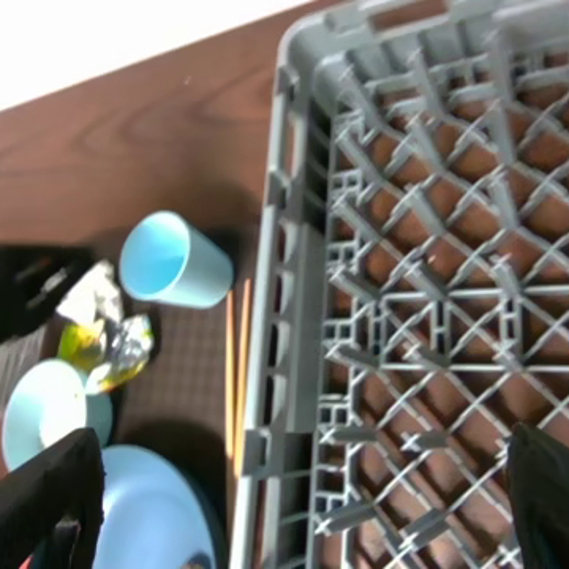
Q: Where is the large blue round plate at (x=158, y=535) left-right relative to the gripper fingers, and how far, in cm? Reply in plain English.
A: To line the gripper up with the large blue round plate at (x=158, y=535), it needs to move 13.6 centimeters to the left.
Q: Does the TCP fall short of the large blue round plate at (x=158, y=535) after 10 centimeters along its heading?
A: yes
